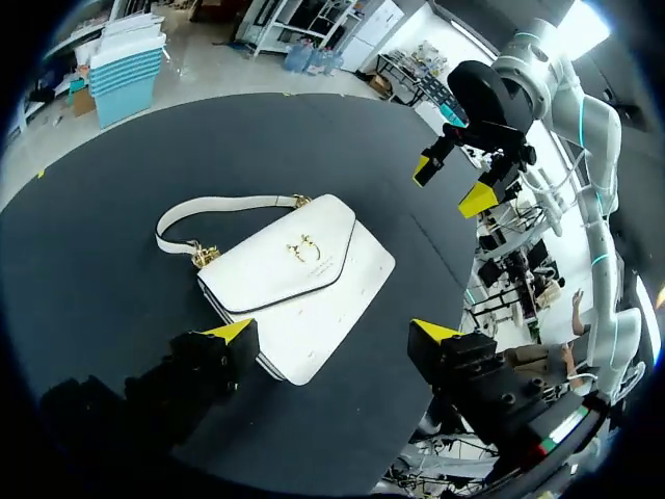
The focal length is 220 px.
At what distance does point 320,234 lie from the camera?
242mm

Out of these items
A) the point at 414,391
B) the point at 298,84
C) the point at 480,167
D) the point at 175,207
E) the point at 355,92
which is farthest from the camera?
the point at 355,92

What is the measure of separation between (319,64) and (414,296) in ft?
11.50

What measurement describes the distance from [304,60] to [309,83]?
0.38 m

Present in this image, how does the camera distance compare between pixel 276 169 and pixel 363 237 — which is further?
pixel 276 169

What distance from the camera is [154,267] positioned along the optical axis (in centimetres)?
17.8

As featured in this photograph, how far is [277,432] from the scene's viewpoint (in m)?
0.17

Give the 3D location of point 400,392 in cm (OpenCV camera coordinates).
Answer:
(10.4, 22.0, 27.0)

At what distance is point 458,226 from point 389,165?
320 millimetres

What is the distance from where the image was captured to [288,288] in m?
0.20

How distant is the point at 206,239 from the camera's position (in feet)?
0.74

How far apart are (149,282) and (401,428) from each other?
391 millimetres

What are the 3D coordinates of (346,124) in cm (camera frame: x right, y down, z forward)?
(3.9, -33.4, 52.9)

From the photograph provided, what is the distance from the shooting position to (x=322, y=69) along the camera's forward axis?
2565mm

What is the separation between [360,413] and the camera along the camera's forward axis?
0.23m

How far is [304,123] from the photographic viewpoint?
16.91 inches

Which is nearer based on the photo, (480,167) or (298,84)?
(480,167)

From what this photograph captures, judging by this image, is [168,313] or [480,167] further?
[480,167]

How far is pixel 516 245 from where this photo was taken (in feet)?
5.01

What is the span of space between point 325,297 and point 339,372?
0.361 ft

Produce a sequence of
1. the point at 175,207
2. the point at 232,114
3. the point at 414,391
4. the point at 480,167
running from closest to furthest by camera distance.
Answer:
the point at 175,207 → the point at 414,391 → the point at 232,114 → the point at 480,167

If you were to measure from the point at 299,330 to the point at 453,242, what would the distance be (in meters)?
0.54

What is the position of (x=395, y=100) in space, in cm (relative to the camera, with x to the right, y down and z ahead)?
(145.5, -338.7, 409.3)
